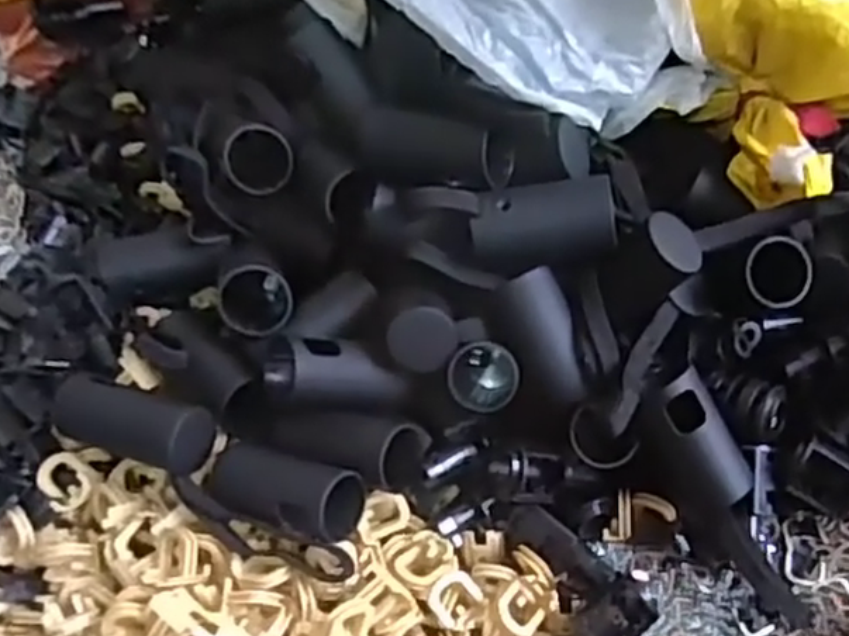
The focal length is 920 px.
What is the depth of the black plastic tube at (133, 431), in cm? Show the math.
Endpoints: (53, 400), (211, 449)
Real size ≈ 7.3 cm
Size in the image = √((211 - 53)² + (449 - 400)²) = 165 px
Distance from the camera = focal length × real size / size in the image = 920 × 7.3 / 165 = 40.7 cm
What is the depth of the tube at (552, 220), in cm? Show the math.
Endpoints: (470, 240), (616, 211)
Real size ≈ 6.3 cm
Size in the image = √((616 - 470)² + (240 - 211)²) = 149 px
Distance from the camera = focal length × real size / size in the image = 920 × 6.3 / 149 = 38.9 cm
